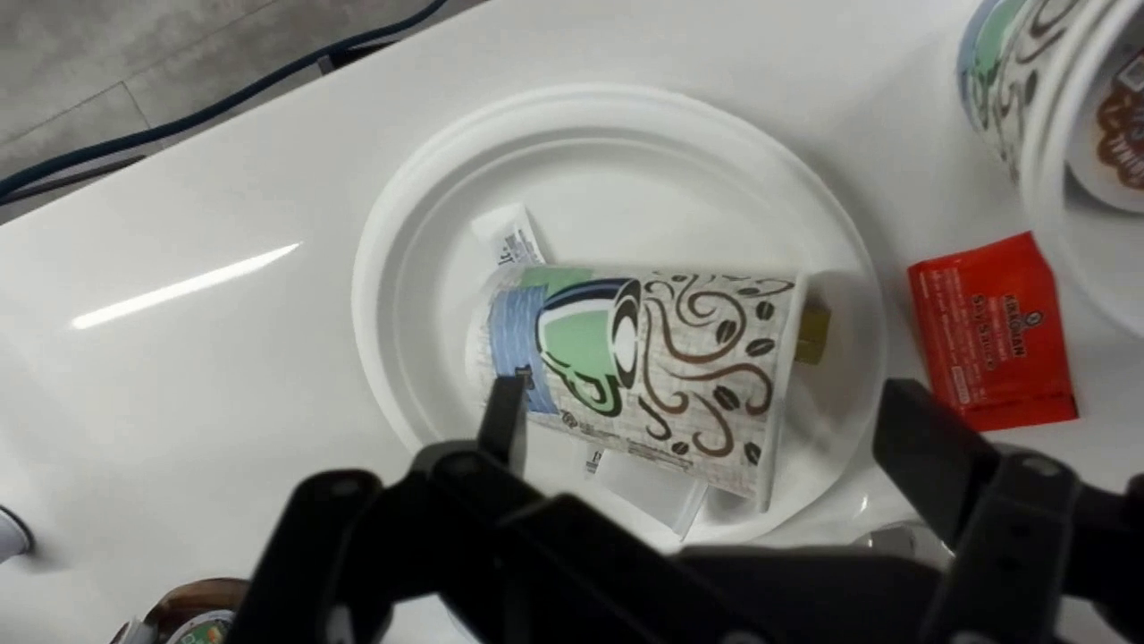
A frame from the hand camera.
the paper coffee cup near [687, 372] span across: 6 centimetres
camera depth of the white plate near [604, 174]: 26 centimetres
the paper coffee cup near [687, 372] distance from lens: 20 centimetres
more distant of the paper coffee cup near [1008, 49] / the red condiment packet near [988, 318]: the red condiment packet
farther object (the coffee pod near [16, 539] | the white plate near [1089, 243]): the coffee pod
